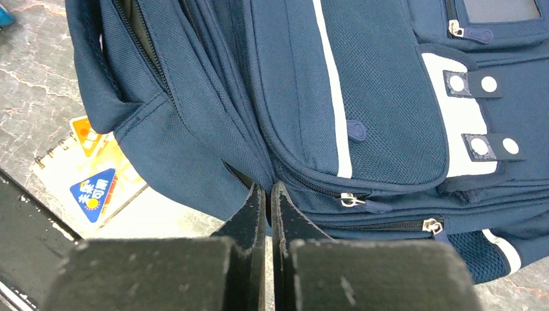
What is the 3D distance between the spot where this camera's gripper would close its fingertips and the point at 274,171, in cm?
0.9

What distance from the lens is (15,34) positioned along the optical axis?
284 millimetres

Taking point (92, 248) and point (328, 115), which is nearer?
point (92, 248)

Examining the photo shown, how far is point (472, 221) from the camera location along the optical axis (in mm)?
213

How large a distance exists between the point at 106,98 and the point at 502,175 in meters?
0.29

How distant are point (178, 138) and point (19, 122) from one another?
8.62 inches

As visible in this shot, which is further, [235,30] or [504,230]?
[504,230]

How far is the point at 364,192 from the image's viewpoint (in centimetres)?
16.1

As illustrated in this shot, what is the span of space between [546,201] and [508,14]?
0.18 metres

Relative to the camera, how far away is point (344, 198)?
0.16 m

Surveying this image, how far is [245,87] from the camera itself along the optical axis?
0.15 meters

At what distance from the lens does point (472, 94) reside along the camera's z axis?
9.22 inches

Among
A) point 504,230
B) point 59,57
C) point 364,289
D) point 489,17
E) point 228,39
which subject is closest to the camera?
point 364,289

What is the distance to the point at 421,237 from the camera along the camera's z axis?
203mm

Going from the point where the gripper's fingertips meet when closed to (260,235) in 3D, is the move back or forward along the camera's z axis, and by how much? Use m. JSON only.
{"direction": "back", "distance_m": 0.067}

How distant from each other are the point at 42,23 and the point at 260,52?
0.28 m

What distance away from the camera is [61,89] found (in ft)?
0.92

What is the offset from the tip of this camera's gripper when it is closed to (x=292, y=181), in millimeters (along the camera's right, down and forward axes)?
(12, -3, 6)

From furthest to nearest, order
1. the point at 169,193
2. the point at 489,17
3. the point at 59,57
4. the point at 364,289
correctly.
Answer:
the point at 59,57, the point at 489,17, the point at 169,193, the point at 364,289

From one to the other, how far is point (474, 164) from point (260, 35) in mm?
184

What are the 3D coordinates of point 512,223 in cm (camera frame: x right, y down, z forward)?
(19.6, 5.5, 22.7)

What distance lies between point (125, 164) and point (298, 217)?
224mm

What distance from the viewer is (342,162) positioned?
0.520 ft

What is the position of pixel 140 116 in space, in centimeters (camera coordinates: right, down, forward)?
(-7.8, -2.4, 16.4)

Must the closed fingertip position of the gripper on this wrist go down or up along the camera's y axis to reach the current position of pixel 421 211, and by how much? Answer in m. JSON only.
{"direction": "down", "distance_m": 0.022}

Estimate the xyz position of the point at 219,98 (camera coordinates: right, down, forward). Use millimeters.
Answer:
(-26, -29, 139)

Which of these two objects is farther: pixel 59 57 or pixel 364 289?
pixel 59 57
